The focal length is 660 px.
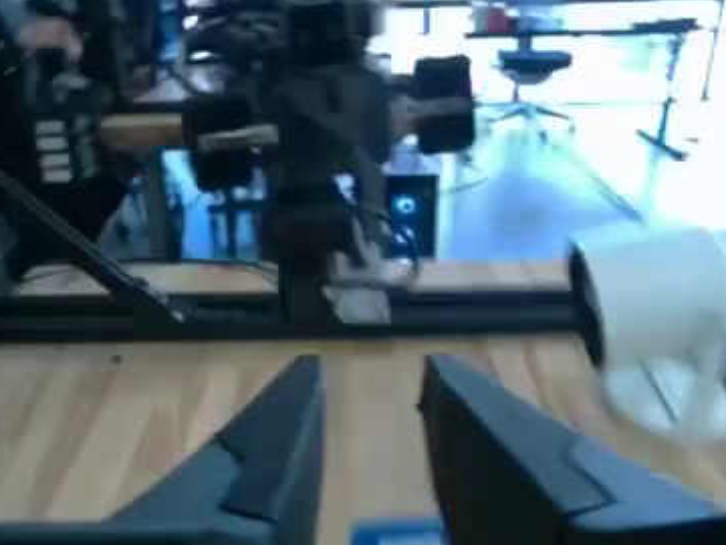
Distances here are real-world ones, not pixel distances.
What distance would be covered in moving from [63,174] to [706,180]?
127.43 inches

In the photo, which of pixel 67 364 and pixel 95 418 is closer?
pixel 95 418

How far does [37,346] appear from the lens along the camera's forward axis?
25.53 inches

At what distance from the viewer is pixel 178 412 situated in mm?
554

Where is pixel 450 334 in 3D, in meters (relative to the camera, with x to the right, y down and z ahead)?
(0.087, 0.062, 0.673)

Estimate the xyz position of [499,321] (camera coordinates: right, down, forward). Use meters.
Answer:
(0.136, 0.050, 0.673)

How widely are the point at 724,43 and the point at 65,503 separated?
450.5 centimetres

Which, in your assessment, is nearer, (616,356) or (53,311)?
(616,356)

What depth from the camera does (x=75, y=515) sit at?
17.60 inches

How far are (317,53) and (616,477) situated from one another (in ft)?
1.273

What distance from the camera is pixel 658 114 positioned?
418.3cm

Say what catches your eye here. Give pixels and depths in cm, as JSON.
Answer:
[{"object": "large white cylinder lamp", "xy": [690, 313], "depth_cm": 48.2}]

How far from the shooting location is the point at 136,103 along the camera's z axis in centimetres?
171.7

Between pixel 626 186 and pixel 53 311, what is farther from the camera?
pixel 626 186

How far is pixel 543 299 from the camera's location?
704 millimetres

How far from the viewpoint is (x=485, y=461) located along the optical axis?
0.254 ft

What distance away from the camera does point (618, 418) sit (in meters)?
0.552

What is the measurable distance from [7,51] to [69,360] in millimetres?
1241
